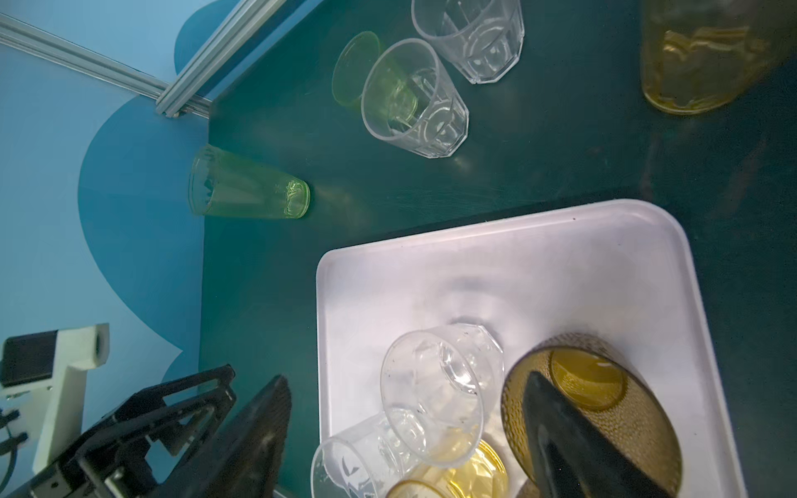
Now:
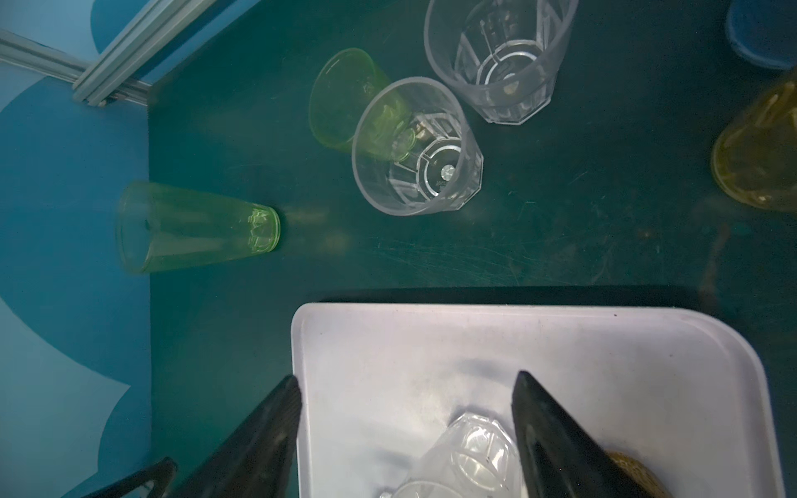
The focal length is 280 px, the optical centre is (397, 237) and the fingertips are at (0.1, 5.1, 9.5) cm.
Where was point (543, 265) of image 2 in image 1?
[517, 189]
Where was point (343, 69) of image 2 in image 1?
[358, 53]
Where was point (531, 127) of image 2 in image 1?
[505, 83]
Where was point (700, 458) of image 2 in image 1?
[647, 327]
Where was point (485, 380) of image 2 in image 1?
[472, 293]
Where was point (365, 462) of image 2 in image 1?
[375, 383]
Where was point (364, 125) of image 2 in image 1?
[370, 82]
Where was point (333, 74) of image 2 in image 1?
[351, 57]
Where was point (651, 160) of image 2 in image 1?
[597, 92]
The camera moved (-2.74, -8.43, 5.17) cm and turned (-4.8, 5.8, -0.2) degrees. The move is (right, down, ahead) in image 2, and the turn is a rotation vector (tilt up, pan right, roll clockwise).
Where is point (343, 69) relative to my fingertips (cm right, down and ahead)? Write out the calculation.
In image 1: (358, 53)
Lens distortion: small, but non-square pixels can throw off triangulation
Estimated depth ≈ 22.6 cm
Right of the camera ≈ -4.4 cm
Down from the camera ≈ -12.6 cm
Offset = (right, down, depth) - fingertips = (-4.4, -12.6, 22.6) - (0.1, 5.1, 9.5) = (-4.5, -17.7, 13.1) cm
Would the fingertips close on that exact spot? no
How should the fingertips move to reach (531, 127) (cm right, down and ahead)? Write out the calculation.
In image 1: (505, 83)
Lens distortion: small, but non-square pixels can throw off triangulation
Estimated depth ≈ 22.4 cm
Right of the camera ≈ 10.8 cm
Down from the camera ≈ -8.2 cm
Offset = (right, down, depth) - fingertips = (10.8, -8.2, 22.4) - (0.1, 5.1, 9.5) = (10.7, -13.3, 12.9) cm
Would the fingertips close on that exact spot? no
